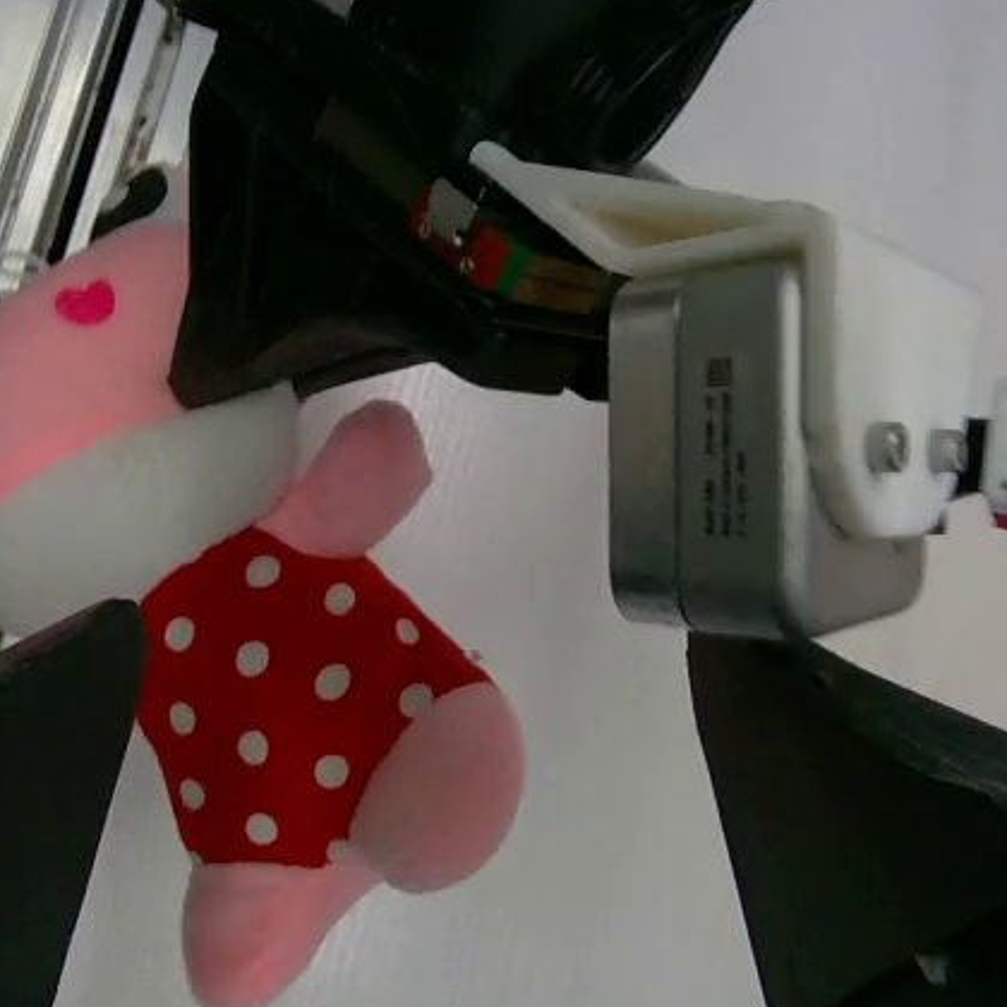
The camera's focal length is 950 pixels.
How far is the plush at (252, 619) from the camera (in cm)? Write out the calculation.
True size ≈ 17.4 cm
Edges: (46, 271), (412, 890)
Apparent size = √((412 - 46)² + (890 - 271)²) = 719 px
Distance = focal length × true size / apparent size = 950 × 17.4 / 719 = 23.0 cm
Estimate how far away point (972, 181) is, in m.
0.456
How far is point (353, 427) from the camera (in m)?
0.225
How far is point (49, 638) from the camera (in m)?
0.121
